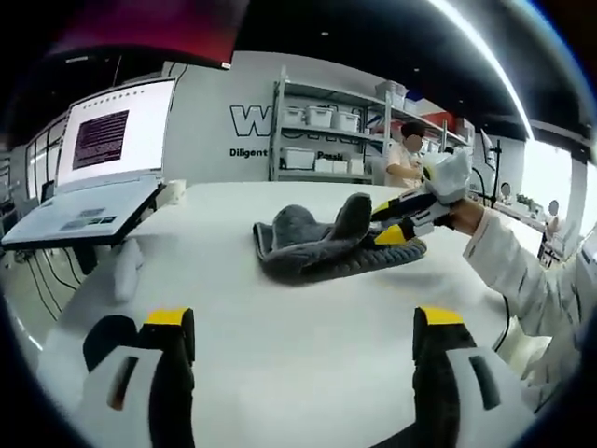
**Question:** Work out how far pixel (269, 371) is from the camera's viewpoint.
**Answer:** It's about 14.9 cm away.

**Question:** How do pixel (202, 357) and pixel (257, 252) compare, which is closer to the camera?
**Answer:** It's pixel (202, 357).

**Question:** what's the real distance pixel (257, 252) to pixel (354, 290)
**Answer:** They're about 17.4 cm apart.

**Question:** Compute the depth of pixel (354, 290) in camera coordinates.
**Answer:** I'd say 24.5 cm.

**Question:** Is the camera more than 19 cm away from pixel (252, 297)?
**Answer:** yes

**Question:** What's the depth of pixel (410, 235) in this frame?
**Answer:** Roughly 24.7 cm.

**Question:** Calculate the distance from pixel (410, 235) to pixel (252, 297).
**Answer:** Roughly 23.3 cm.

